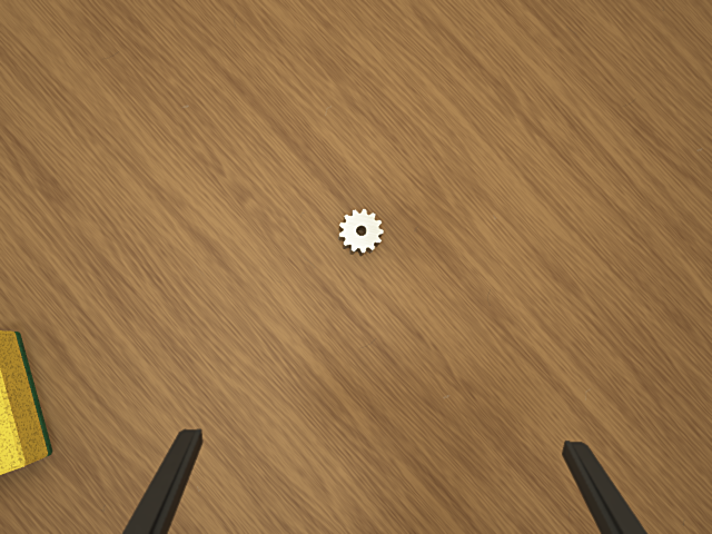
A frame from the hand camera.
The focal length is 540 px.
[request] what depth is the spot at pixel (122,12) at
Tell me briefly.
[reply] Maybe 41.3 centimetres.
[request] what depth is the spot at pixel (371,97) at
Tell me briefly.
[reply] Maybe 42.1 centimetres.
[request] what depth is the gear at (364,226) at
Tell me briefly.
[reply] Maybe 39.0 centimetres.
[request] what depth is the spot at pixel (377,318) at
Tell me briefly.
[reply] Maybe 39.6 centimetres.
